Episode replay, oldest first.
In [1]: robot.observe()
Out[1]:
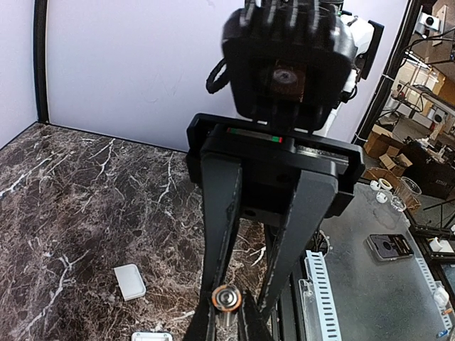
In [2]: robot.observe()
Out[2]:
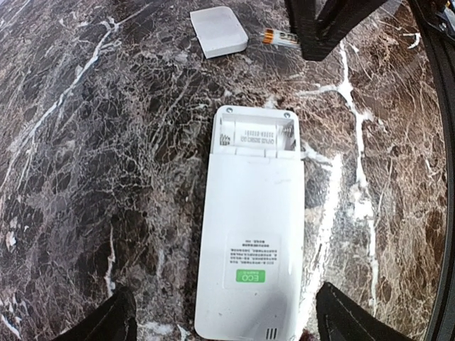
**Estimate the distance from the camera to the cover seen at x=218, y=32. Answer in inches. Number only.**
7.2

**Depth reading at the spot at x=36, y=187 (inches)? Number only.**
5.8

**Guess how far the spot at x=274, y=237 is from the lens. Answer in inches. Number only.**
4.8

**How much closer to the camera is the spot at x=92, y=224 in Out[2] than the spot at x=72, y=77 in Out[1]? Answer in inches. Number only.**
18.8

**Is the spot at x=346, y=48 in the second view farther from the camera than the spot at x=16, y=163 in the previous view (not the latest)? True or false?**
false

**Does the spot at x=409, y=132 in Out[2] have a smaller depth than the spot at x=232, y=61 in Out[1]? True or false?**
false

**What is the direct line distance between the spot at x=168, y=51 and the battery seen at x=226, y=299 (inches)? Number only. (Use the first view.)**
24.5

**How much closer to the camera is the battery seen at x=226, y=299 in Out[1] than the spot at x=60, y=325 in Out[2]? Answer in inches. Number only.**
1.6

